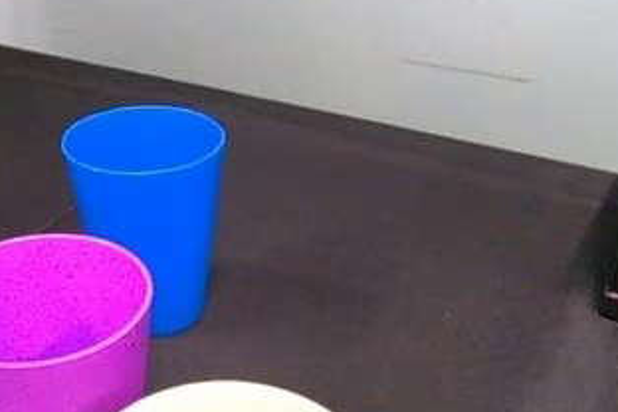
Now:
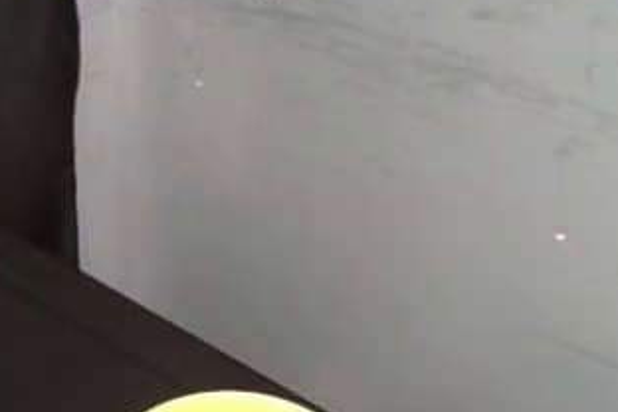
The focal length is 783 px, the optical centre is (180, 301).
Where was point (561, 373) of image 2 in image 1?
[440, 95]
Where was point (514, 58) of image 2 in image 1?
out of view
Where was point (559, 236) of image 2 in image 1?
out of view
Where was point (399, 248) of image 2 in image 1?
[286, 16]
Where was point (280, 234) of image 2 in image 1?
[176, 34]
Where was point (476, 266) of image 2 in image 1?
[356, 13]
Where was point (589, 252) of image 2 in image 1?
out of view
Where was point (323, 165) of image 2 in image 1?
out of view
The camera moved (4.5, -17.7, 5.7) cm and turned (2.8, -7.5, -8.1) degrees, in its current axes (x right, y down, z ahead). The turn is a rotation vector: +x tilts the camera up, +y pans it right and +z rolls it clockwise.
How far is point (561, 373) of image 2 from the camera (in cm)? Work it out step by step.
Same point in image 1: (440, 95)
Lens distortion: small
With the camera's turn undone = (440, 95) rotated by (-2.8, 7.5, 8.1) degrees = (581, 173)
Disparity in y = 173 - 373 = -200 px
Pixels from centre = 173 - 301 = -128 px
Depth = (focal length * move down - pixels from centre * move ahead) / disparity = (783 * (-17.7) - (-128) * 5.7) / (-200) = (-13859.1 - (-729.6)) / (-200) = -13129.5 / (-200) = 65.6 cm
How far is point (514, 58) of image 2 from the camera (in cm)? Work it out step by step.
Same point in image 1: out of view, so can't triangulate
Estimated depth ~ 58.3 cm
